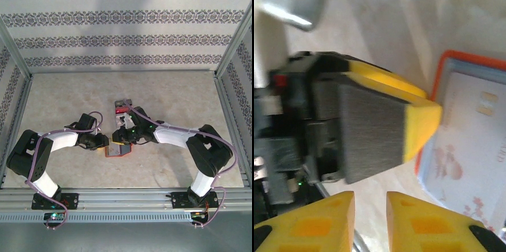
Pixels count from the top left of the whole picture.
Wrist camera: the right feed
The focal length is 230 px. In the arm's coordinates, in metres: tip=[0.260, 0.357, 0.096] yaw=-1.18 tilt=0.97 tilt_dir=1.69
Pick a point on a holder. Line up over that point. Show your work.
Holder: pixel (447, 58)
Spot straight below the gripper: (469, 159)
Error right in the image ~ -0.024 m
Error up in the image ~ 0.059 m
Image right, in the arm's axes = (cos(yaw), sin(yaw)) = (cos(-1.18), sin(-1.18)) = (0.381, -0.925)
Image up, in the arm's axes = (-sin(yaw), cos(yaw)) = (0.925, 0.381)
Move = error right * image right + error up * image up = -0.024 * (0.381, -0.925) + 0.059 * (0.925, 0.381) = (0.045, 0.045) m
New position = tip + move = (0.260, 0.357) + (0.045, 0.045) = (0.305, 0.402) m
Distance to move = sqrt(0.045**2 + 0.045**2) = 0.064 m
Lined up already (within 0.02 m)? 0.064 >= 0.02, so no
